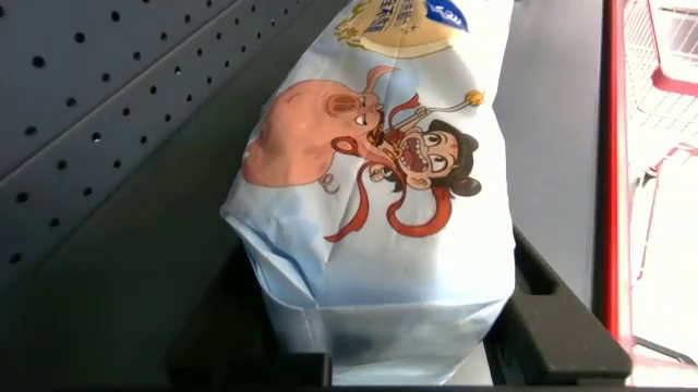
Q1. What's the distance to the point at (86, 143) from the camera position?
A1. About 21.1 centimeters from the camera.

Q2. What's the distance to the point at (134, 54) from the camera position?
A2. About 22.7 centimeters from the camera.

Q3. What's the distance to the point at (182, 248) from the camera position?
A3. About 21.9 centimeters from the camera.

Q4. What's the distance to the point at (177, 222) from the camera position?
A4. About 22.8 centimeters from the camera.

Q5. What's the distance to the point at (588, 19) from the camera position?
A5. About 35.0 centimeters from the camera.

